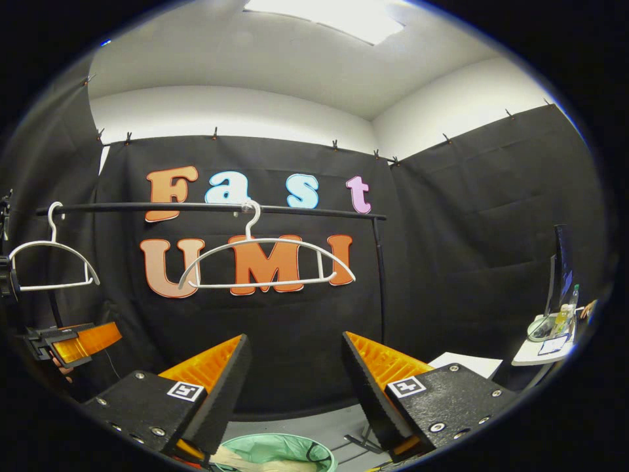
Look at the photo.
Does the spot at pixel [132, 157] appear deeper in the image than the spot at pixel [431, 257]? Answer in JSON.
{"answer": false}

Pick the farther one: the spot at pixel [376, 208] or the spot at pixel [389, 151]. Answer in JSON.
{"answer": "spot at pixel [389, 151]"}

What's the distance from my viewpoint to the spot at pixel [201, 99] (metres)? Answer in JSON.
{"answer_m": 1.72}

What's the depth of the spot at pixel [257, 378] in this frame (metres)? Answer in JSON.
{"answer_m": 0.81}

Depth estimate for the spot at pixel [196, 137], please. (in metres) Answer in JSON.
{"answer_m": 1.03}

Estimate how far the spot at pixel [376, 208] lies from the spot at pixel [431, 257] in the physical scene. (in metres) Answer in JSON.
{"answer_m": 0.58}

